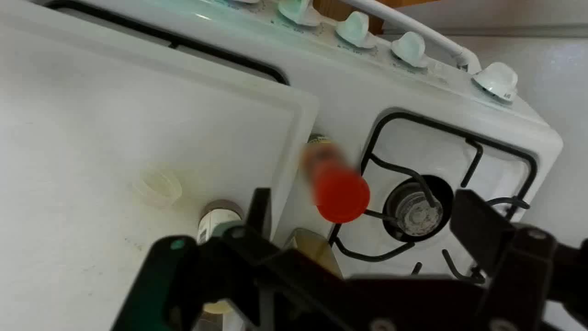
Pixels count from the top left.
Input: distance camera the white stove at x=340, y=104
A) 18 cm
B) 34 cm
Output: B
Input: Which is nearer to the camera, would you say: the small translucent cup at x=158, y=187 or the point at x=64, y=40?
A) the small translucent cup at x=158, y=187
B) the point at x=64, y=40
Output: B
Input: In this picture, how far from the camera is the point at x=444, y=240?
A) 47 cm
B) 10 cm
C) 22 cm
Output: A
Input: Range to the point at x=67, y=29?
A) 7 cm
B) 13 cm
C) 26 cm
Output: C
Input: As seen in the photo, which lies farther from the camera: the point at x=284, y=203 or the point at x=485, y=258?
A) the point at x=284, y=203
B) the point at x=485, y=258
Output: A
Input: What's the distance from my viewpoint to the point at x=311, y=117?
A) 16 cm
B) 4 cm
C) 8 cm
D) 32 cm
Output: D
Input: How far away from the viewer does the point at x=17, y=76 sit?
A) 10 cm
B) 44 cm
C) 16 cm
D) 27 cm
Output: D
